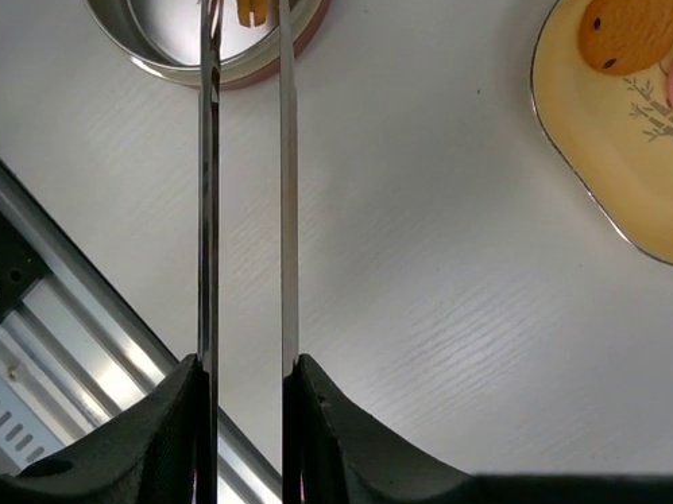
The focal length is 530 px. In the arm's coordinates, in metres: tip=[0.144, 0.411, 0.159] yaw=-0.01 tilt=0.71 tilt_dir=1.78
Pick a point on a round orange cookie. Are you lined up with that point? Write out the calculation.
Round orange cookie: pixel (633, 22)
Going straight down, the gripper lands at: (299, 279)
Gap right in the picture ≈ 0.142 m
Gap up in the picture ≈ 0.119 m
Picture right, in the arm's axes = (cos(yaw), sin(yaw)) = (cos(-0.01), sin(-0.01)) = (1.000, -0.010)
Picture up, in the arm's axes = (-sin(yaw), cos(yaw)) = (0.010, 1.000)
Move = gap right · picture right + gap up · picture up = 0.142 · (1.000, -0.010) + 0.119 · (0.010, 1.000) = (0.143, 0.118) m
New position = tip + move = (0.144, 0.411) + (0.143, 0.118) = (0.287, 0.529) m
Distance to move = √(0.143² + 0.118²) = 0.185 m
Lined up (within 0.02 m)? 0.185 ≥ 0.02, so no
